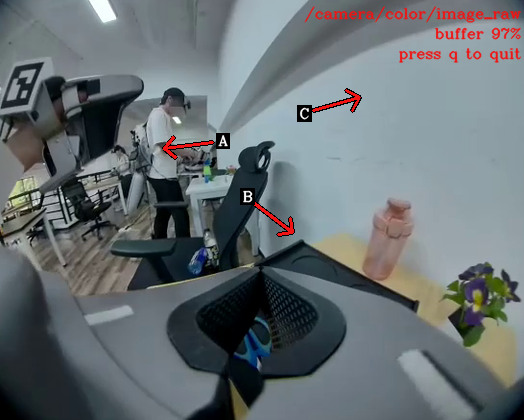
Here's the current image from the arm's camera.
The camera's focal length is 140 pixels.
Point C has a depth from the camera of 12.3 inches.
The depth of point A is 37.4 inches.
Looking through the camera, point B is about 33.7 inches away.
